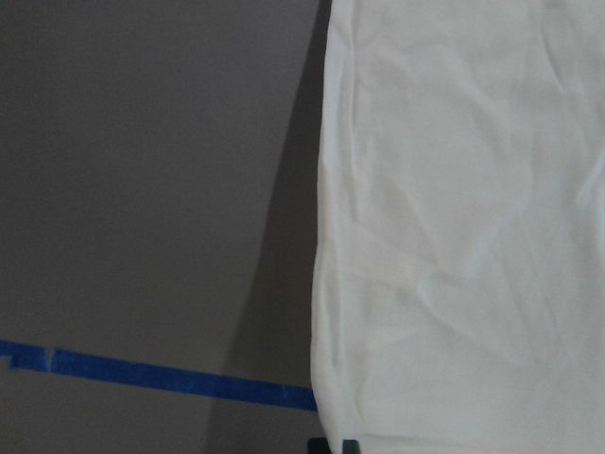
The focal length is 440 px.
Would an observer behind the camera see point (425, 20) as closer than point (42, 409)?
No

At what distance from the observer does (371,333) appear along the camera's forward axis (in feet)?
0.64

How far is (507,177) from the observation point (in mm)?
208

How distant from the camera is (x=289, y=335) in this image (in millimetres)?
194

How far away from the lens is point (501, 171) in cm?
20.7

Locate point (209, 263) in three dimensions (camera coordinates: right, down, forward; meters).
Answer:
(-0.040, 0.014, 0.186)

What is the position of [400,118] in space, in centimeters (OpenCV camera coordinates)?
(4.3, -4.9, 19.5)

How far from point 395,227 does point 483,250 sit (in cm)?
4.5

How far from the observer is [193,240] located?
18.4 centimetres

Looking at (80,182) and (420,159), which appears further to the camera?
(420,159)

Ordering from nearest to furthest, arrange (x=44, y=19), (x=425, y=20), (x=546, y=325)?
1. (x=44, y=19)
2. (x=425, y=20)
3. (x=546, y=325)

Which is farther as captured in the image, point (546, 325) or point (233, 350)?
point (546, 325)

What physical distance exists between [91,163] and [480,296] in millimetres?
181

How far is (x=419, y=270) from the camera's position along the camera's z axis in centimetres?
20.1

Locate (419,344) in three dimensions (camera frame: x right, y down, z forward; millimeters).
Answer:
(54, 53, 203)

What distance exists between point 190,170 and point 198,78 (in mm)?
38

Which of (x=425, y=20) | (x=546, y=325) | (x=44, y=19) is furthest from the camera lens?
(x=546, y=325)

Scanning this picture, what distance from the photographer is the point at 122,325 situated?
0.596 ft

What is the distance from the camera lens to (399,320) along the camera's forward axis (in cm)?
19.9

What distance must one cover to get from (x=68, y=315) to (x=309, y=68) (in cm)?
14.3

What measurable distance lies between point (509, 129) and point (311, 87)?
96 mm

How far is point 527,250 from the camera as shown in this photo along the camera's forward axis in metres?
0.21

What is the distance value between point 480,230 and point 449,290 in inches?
1.26
